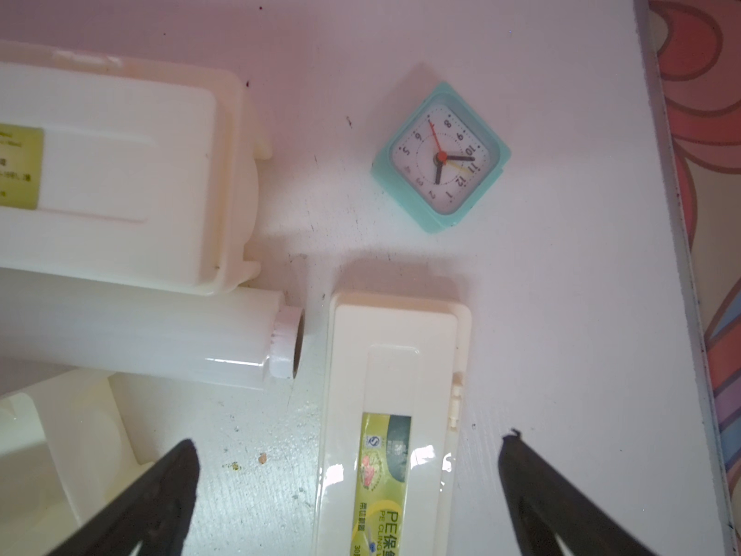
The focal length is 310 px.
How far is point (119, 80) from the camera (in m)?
0.126
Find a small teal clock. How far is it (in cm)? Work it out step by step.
Pixel: (444, 157)
Edges: (403, 124), (478, 199)
Span in the image = sqrt((478 - 403)^2 + (199 - 124)^2) = 106 px
Physical span ≈ 6.1 cm
Distance = focal length * physical span / span in the image = 310 * 6.1 / 106 = 17.8 cm
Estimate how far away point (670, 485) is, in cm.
23.6
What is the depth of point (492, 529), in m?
0.230
